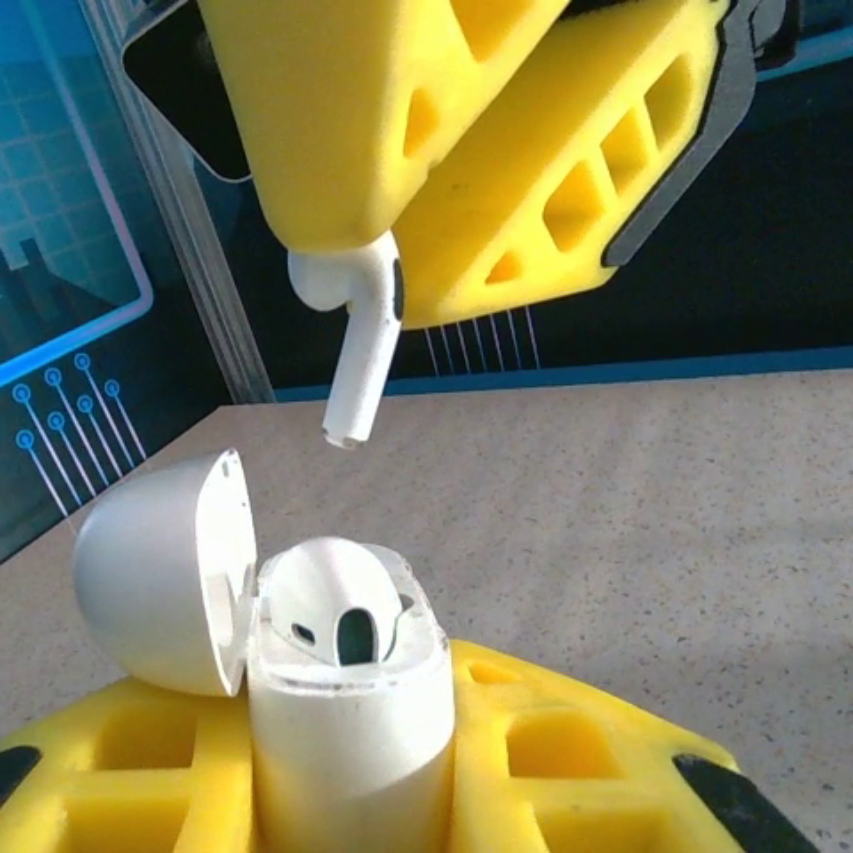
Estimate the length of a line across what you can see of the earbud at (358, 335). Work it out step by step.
Physical size ≈ 2.0 cm
Opposite edges: (341, 253), (375, 413)
Size in the image = √((375 − 341)² + (413 − 253)²) = 164 px
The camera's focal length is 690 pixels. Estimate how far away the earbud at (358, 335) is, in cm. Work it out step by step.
Depth = focal length × physical size ÷ size in the image = 690 × 2.0 ÷ 164 = 8.4 cm
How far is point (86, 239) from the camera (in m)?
0.704
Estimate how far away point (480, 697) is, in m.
0.070
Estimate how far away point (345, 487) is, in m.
0.551
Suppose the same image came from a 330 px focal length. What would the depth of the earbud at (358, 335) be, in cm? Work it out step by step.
Depth = focal length × physical size ÷ size in the image = 330 × 2.0 ÷ 164 = 4.0 cm
